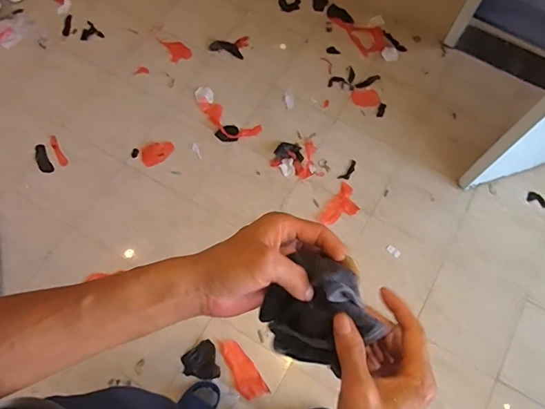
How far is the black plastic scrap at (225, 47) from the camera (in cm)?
184.9
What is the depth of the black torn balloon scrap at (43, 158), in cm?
162.6
